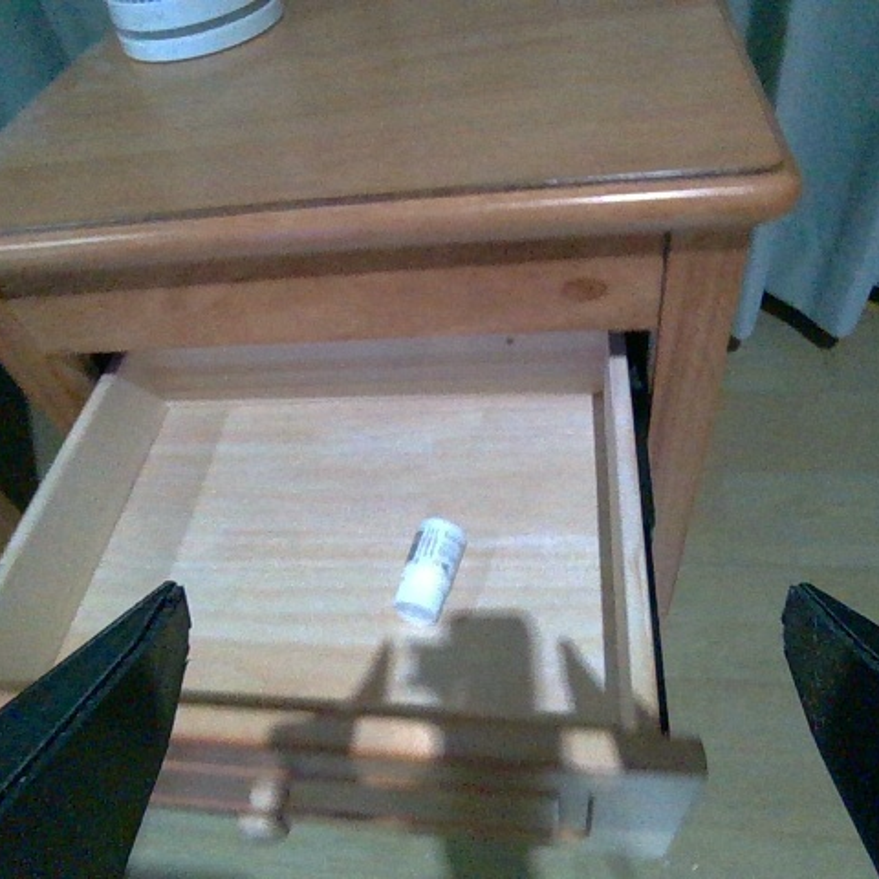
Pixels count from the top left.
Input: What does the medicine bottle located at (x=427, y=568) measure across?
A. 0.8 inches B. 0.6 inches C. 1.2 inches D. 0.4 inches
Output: C
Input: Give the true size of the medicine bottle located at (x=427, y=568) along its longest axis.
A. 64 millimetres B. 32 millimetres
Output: A
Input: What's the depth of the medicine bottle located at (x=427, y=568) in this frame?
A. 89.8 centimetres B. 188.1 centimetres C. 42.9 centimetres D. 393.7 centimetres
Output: C
